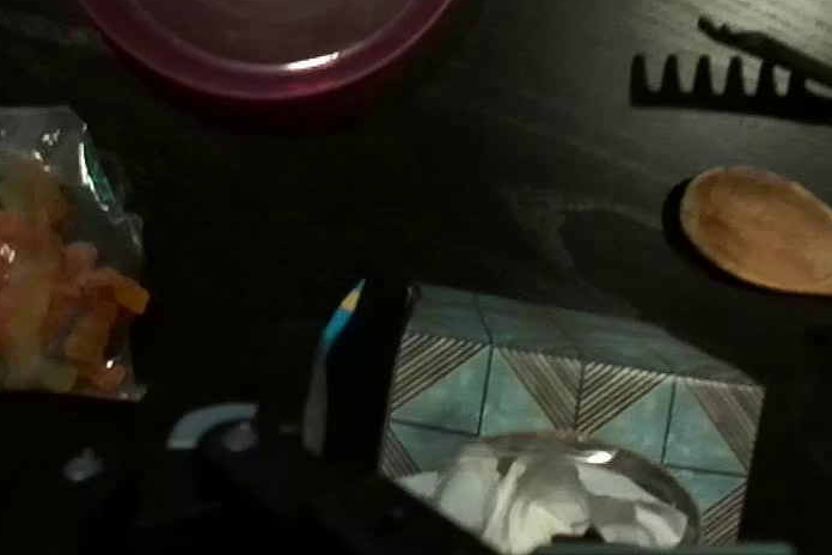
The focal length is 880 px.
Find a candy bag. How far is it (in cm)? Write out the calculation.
Location: (46, 303)
Edge pixels: (25, 108), (53, 391)
Size in the image = sqrt((53 - 25)**2 + (391 - 108)**2) = 284 px
Real size ~ 12.0 cm
Depth = focal length * real size / size in the image = 880 * 12.0 / 284 = 37.2 cm
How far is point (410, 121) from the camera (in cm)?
38.5
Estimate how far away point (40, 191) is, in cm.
36.8
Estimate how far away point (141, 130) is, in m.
0.387
